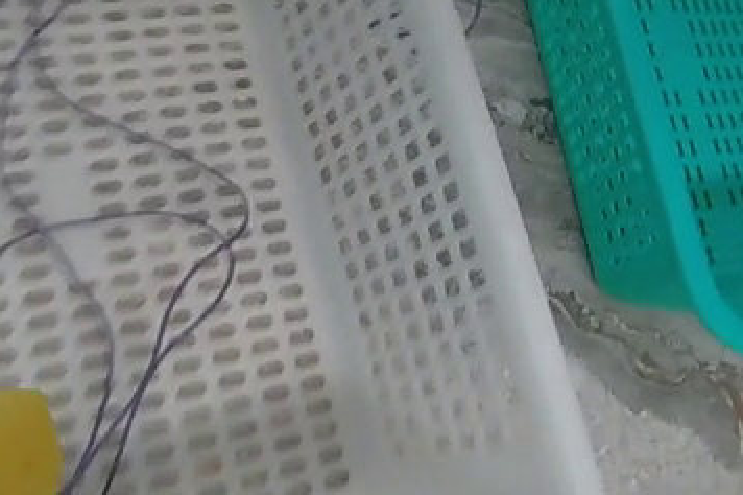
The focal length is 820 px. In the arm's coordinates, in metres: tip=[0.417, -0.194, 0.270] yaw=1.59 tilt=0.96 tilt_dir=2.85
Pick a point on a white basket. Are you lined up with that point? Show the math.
White basket: pixel (360, 452)
Where the gripper would land, going straight down: (160, 492)
Gap right in the image ≈ 0.076 m
Gap up in the image ≈ 0.017 m
Image right, in the arm's axes = (cos(yaw), sin(yaw)) = (cos(1.59), sin(1.59)) = (-0.019, 1.000)
Image up, in the arm's axes = (-sin(yaw), cos(yaw)) = (-1.000, -0.019)
Move = gap right * image right + gap up * image up = 0.076 * (-0.019, 1.000) + 0.017 * (-1.000, -0.019) = (-0.018, 0.076) m
New position = tip + move = (0.417, -0.194) + (-0.018, 0.076) = (0.399, -0.118) m
Distance to move = sqrt((-0.018)^2 + 0.076^2) = 0.078 m
Lined up (within 0.02 m)? 0.078 >= 0.02, so no
